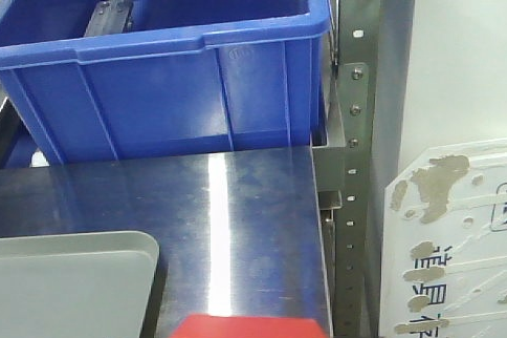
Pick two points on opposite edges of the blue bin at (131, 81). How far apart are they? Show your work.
Actual size ≈ 31.3 cm
Edge pixels: (1, 81), (318, 81)
Size in pixels = 318 − 1 = 317 px
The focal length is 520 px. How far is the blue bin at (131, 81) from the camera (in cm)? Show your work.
Depth = focal length × actual size ÷ size in pixels = 520 × 31.3 ÷ 317 = 51.3 cm
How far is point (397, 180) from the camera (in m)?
0.832
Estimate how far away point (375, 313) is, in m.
1.047
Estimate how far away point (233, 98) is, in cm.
53.1
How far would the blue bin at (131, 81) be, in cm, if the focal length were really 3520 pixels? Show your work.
Depth = focal length × actual size ÷ size in pixels = 3520 × 31.3 ÷ 317 = 347.6 cm
